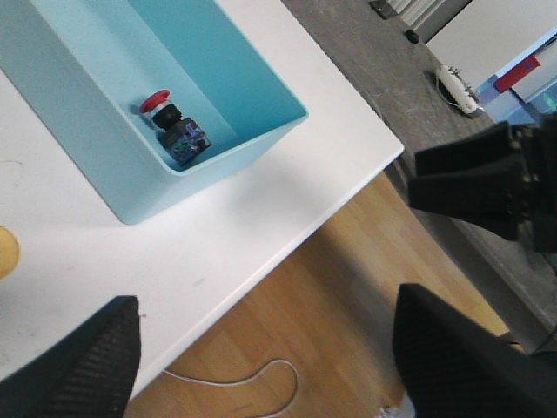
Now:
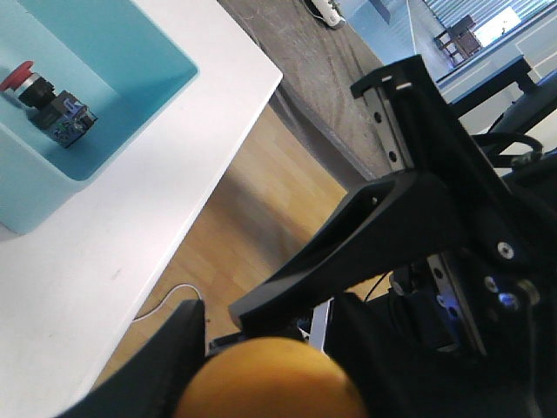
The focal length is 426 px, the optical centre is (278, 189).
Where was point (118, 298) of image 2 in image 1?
[195, 304]
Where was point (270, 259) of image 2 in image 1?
[380, 357]
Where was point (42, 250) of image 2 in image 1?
[140, 243]
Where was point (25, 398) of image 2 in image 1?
hidden
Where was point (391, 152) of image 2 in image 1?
moved
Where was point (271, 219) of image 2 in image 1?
[386, 314]
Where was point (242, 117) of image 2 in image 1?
[352, 176]
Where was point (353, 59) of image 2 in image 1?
hidden
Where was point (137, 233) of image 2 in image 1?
[226, 252]
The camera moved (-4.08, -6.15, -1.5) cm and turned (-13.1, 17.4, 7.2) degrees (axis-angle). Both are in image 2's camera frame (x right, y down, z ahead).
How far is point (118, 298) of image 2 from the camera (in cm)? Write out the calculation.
In image 1: (195, 304)
Lens distortion: small
Corrected for the turn = (195, 304) rotated by (13.1, -17.4, -7.2) degrees = (65, 229)
Parallax in y = 229 - 298 = -69 px
Pixels from centre = 229 - 189 = 40 px
Depth = (focal length * move down - pixels from centre * move ahead) / parallax = (426 * (-6.15) - 40 * (-1.5)) / (-69) = (-2619.9 - (-60)) / (-69) = -2559.9 / (-69) = 37.1 cm
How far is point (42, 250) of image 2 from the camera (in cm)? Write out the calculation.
In image 1: (140, 243)
Lens distortion: small
Corrected for the turn = (140, 243) rotated by (13.1, -17.4, -7.2) degrees = (-19, 174)
Parallax in y = 174 - 250 = -76 px
Pixels from centre = 174 - 189 = -15 px
Depth = (focal length * move down - pixels from centre * move ahead) / parallax = (426 * (-6.15) - (-15) * (-1.5)) / (-76) = (-2619.9 - 22.5) / (-76) = -2642.4 / (-76) = 34.8 cm
